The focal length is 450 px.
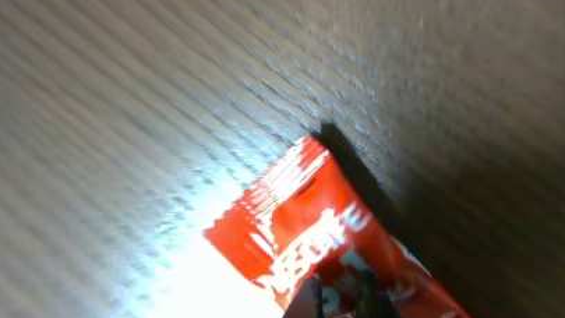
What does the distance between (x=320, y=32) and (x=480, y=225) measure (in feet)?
0.17

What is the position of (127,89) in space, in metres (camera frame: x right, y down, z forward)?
(-0.036, -0.016, 0.111)

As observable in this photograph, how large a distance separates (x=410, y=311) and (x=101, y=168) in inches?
3.16

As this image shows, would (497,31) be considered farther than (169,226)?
No

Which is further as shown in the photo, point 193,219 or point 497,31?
point 193,219

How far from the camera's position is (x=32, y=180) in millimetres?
122

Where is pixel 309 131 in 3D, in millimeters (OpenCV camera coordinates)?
(6, -6, 99)

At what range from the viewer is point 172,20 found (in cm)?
10.5

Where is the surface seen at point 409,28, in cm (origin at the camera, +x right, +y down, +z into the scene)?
(2.6, -2.7, 9.1)

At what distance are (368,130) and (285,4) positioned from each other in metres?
0.03

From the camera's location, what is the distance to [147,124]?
0.11m

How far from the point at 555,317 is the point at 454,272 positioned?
0.074 ft

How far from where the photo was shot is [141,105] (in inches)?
4.34

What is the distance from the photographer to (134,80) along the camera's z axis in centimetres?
11.0

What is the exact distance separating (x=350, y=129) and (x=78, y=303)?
0.08m

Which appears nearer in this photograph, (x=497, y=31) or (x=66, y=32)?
(x=497, y=31)

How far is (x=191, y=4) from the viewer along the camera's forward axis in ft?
0.34

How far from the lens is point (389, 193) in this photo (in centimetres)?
9.6

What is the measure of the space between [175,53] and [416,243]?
6.9cm

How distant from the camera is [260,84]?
3.99 inches

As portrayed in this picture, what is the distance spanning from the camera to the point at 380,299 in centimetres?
8.0
